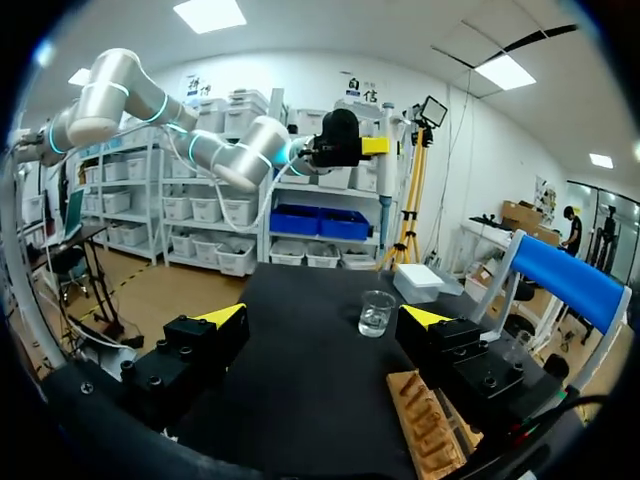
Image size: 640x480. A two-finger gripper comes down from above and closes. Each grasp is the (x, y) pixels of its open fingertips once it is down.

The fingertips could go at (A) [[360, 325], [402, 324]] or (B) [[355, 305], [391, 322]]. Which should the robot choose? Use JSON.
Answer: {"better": "B", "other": "slips"}

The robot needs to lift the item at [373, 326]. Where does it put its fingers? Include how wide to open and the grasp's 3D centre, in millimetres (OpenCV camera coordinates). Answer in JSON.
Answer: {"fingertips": [[354, 306], [396, 316]], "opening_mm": 89, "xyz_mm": [104, 160, 401]}

